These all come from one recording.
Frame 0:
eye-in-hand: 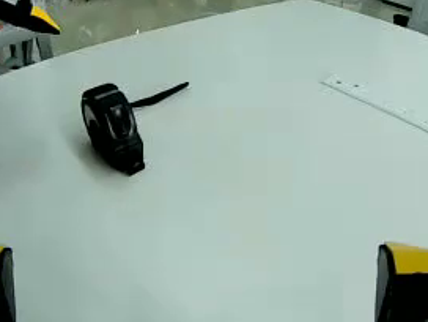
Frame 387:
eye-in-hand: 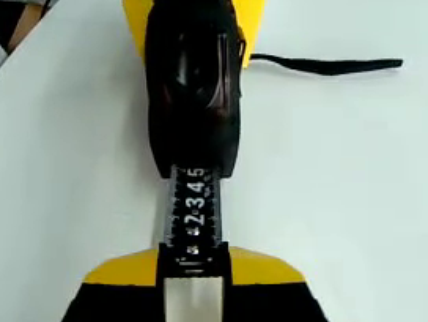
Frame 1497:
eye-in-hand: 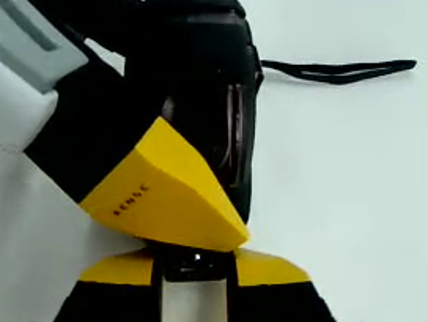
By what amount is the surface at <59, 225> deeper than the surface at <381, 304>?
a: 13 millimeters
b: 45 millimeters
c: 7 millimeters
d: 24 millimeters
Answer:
d
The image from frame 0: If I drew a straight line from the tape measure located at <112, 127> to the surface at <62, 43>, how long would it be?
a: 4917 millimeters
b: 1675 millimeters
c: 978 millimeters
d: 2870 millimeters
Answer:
d
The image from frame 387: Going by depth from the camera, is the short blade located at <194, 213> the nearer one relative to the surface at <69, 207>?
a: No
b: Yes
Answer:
b
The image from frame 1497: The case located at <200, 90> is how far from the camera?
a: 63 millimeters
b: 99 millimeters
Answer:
b
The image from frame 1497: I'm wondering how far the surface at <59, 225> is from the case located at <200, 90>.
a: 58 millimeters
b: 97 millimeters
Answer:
b
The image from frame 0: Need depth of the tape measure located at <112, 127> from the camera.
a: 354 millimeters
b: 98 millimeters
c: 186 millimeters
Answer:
a
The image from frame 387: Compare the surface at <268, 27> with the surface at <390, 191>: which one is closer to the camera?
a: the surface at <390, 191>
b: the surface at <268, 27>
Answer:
a
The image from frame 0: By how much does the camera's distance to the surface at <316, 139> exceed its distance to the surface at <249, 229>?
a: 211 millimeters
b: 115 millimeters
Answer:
b
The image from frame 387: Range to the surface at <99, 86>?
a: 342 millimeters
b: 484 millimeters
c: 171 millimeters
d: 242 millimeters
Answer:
d
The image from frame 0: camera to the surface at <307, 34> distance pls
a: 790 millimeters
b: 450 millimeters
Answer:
a
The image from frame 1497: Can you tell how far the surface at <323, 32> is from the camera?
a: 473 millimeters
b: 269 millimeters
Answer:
b
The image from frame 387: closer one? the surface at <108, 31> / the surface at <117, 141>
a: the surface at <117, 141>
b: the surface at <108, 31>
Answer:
a
